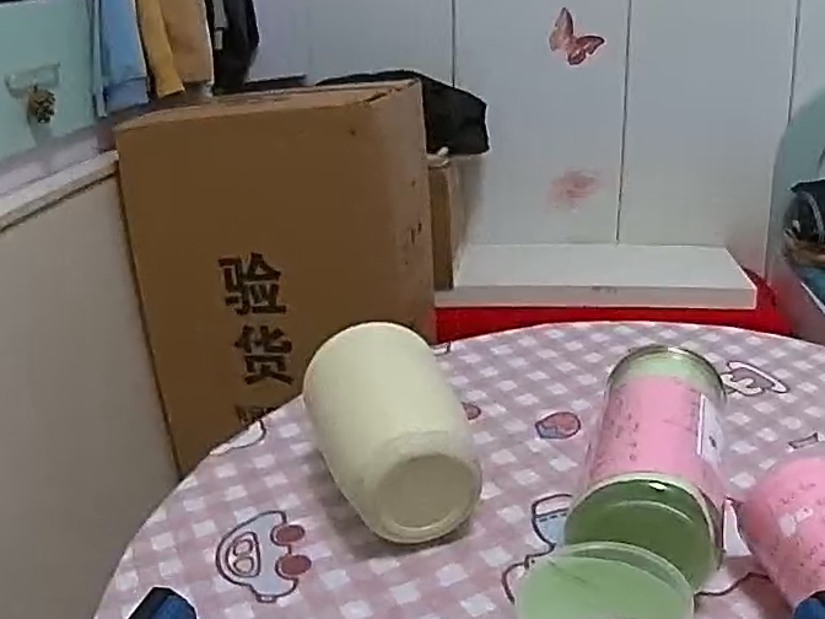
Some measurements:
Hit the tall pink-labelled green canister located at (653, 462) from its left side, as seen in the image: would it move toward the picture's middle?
No
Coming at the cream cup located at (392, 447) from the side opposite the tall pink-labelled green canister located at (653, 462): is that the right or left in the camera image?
Left
